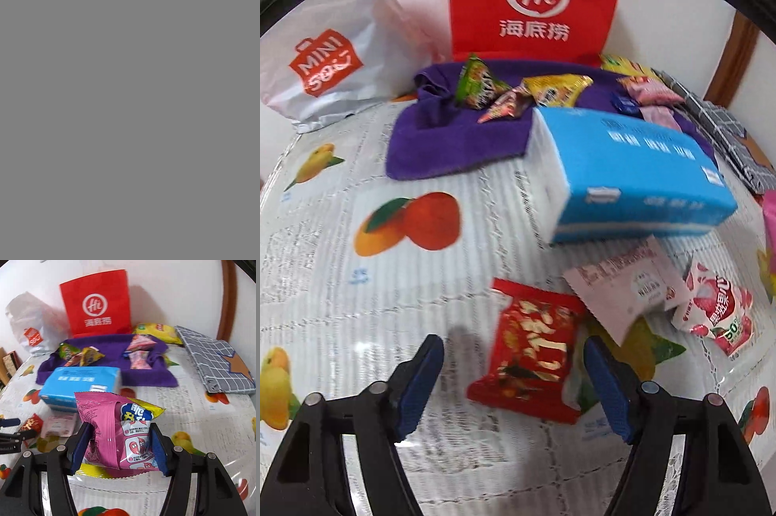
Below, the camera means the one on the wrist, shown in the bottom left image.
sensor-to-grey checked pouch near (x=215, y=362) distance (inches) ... 12.0
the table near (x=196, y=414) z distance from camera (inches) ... 8.4
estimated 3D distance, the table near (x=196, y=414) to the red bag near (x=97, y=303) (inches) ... 16.4
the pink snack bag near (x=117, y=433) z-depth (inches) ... 3.7
